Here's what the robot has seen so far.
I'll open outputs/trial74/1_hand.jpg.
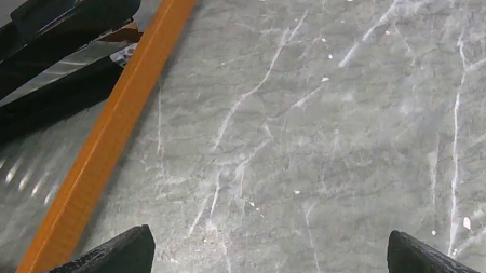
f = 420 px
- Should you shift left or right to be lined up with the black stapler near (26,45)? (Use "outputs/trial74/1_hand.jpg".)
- Left.
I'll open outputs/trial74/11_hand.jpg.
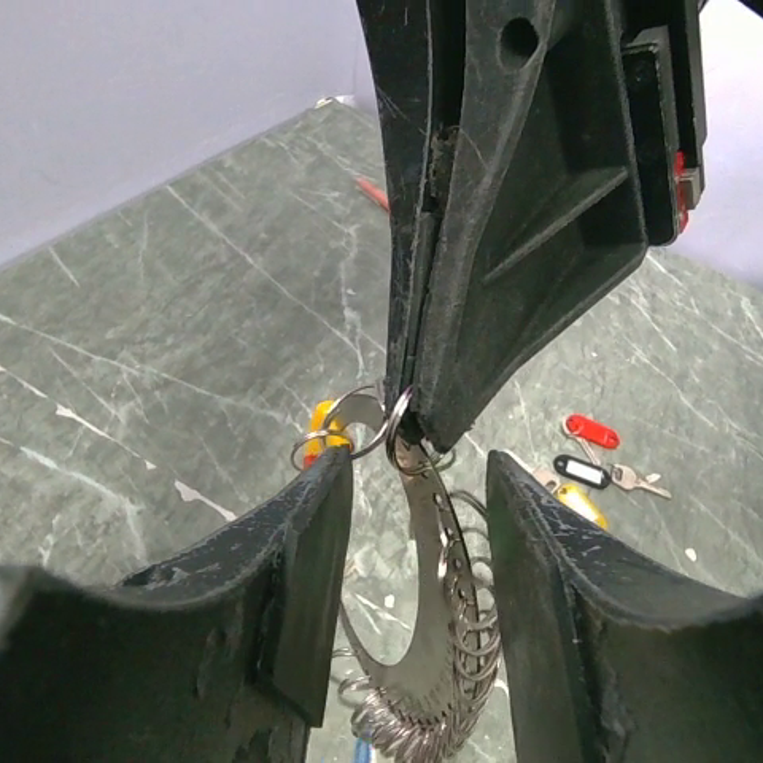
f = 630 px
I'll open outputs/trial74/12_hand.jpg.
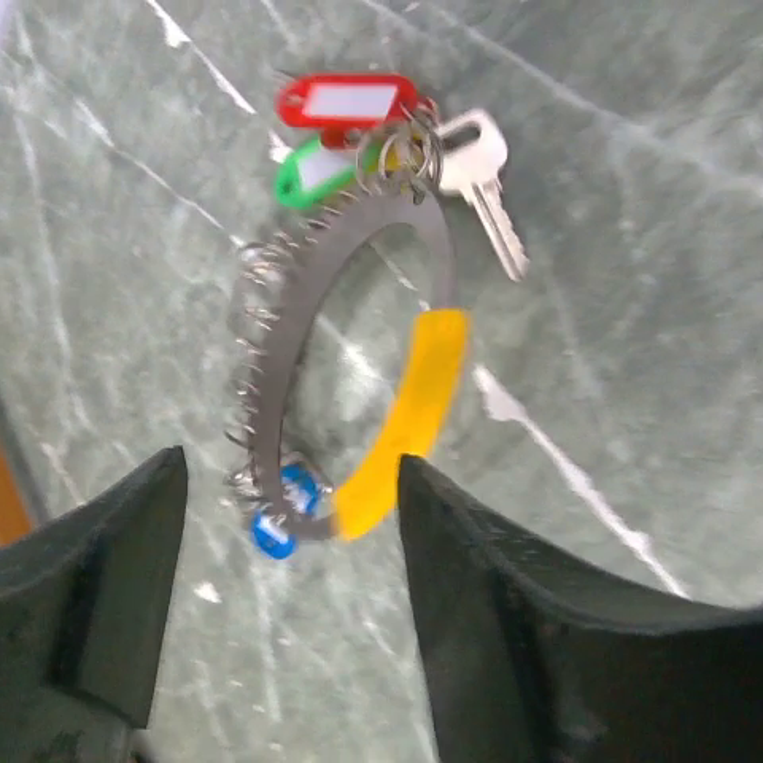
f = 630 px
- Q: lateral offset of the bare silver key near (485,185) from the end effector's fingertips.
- Right by 6 centimetres.
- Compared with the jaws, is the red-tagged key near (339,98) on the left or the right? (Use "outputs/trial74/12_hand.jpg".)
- Right.
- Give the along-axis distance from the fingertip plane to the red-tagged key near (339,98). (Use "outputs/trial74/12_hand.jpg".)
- Approximately 12 centimetres.
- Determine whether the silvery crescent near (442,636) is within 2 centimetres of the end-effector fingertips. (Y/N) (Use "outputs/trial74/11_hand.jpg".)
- N.
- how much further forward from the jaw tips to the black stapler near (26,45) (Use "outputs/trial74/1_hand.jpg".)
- Approximately 12 centimetres.
